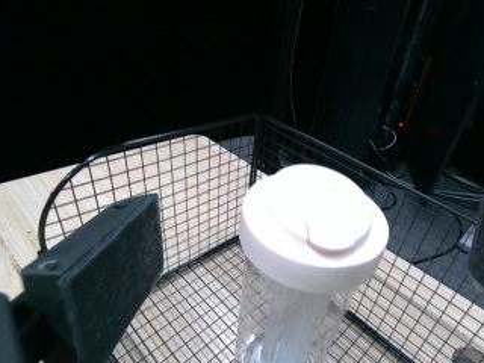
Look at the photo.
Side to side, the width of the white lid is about eight centimetres.
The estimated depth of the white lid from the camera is sixteen centimetres.
